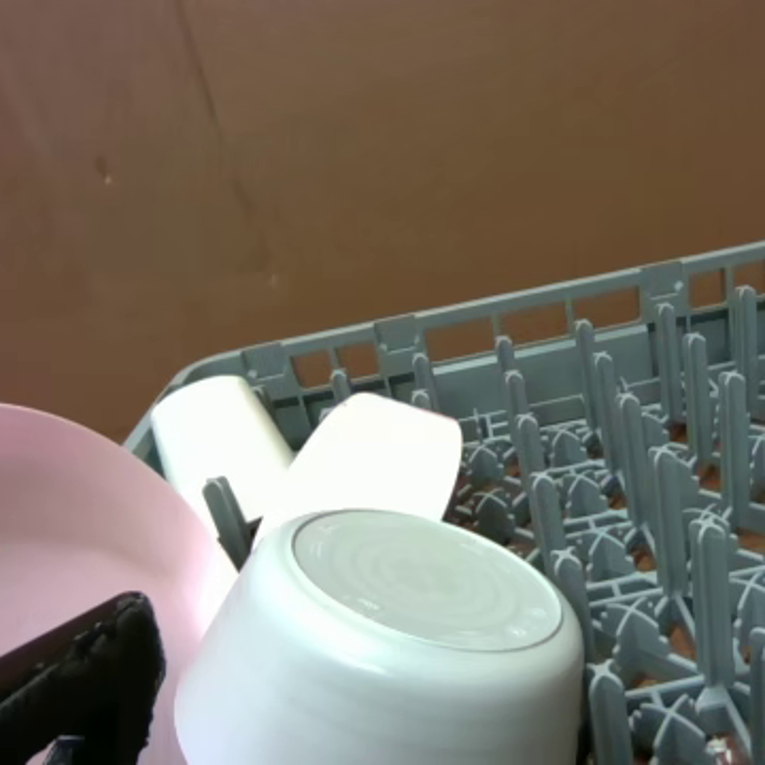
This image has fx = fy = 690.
1. How far is the whitish bowl at (387, 617) from the end of the gripper fingers?
83 mm, roughly.
